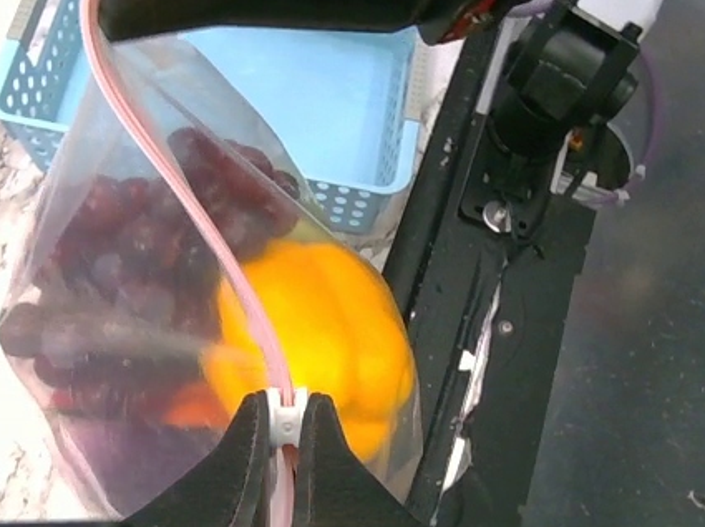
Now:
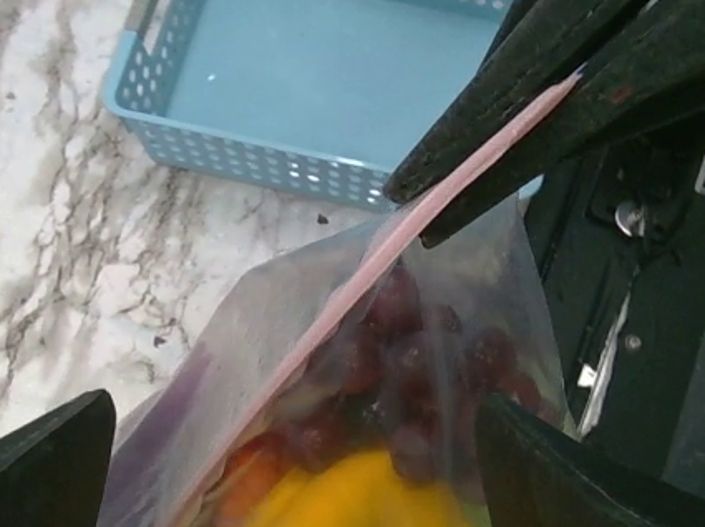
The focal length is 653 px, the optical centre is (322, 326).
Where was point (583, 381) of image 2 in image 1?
[463, 366]
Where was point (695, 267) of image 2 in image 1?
[556, 259]
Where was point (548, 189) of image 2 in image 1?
[421, 193]
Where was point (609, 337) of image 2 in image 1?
[484, 324]
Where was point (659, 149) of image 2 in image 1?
[518, 156]
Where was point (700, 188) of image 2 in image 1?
[555, 188]
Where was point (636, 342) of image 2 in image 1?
[508, 327]
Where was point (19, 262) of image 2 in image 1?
out of view
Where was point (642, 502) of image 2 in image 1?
on the gripper
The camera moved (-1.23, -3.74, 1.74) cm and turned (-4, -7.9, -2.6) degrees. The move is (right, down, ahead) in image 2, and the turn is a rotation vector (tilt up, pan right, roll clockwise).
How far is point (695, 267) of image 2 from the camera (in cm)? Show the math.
In image 1: (556, 259)
Lens distortion: small
With the camera's turn undone = (556, 259) rotated by (4, 7.9, 2.6) degrees = (671, 220)
Disparity in y = 220 − 267 = -47 px
Pixels from centre = 220 − 326 = -106 px
Depth = (focal length × move down − pixels from centre × move ahead) / disparity = (653 × (-3.74) − (-106) × 1.74) / (-47) = (-2442.22 − (-184.44)) / (-47) = -2257.78 / (-47) = 48.0 cm
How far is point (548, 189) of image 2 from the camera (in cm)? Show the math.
In image 1: (421, 193)
Lens distortion: small
With the camera's turn undone = (421, 193) rotated by (4, 7.9, 2.6) degrees = (526, 147)
Disparity in y = 147 − 189 = -42 px
Pixels from centre = 147 − 326 = -179 px
Depth = (focal length × move down − pixels from centre × move ahead) / disparity = (653 × (-3.74) − (-179) × 1.74) / (-42) = (-2442.22 − (-311.46)) / (-42) = -2130.76 / (-42) = 50.7 cm
